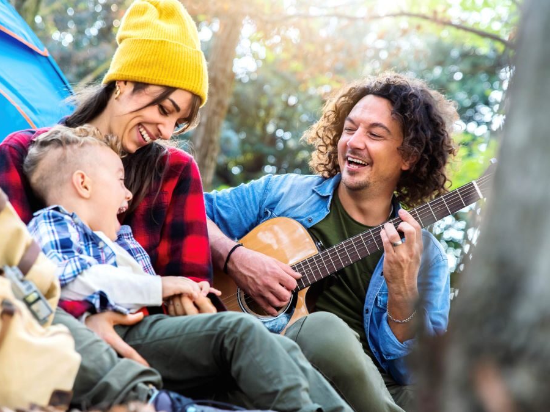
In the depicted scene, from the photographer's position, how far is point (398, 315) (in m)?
2.76

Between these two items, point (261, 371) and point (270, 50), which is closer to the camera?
point (261, 371)

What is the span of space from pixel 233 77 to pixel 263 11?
0.78m

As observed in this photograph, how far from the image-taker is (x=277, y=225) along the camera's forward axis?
3164 mm

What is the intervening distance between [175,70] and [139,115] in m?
0.21

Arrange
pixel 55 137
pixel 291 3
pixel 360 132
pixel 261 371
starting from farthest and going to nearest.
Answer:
pixel 291 3 > pixel 360 132 > pixel 55 137 > pixel 261 371

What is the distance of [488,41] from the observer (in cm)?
781

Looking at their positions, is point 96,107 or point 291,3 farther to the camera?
point 291,3

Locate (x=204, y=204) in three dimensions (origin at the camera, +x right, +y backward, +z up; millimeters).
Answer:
(-270, -2720, 7)

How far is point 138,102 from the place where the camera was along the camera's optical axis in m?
2.47

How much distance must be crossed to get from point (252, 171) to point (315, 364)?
9258 millimetres

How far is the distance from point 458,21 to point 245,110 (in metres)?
5.45

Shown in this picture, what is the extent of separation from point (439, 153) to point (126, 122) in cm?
156

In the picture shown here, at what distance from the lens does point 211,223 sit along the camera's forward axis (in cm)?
318

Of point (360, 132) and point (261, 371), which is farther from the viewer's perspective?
point (360, 132)

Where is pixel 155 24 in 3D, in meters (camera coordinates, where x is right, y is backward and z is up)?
(-0.43, -2.57, 0.66)

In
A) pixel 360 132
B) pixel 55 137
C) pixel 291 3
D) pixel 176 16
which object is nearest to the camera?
pixel 55 137

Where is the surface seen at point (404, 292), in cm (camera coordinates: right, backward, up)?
(50, -275, -33)

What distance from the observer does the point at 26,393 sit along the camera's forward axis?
1483 mm

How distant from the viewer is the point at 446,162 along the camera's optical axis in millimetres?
3405

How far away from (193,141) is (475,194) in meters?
2.71

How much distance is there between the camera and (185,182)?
267cm

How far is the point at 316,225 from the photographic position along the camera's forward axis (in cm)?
318
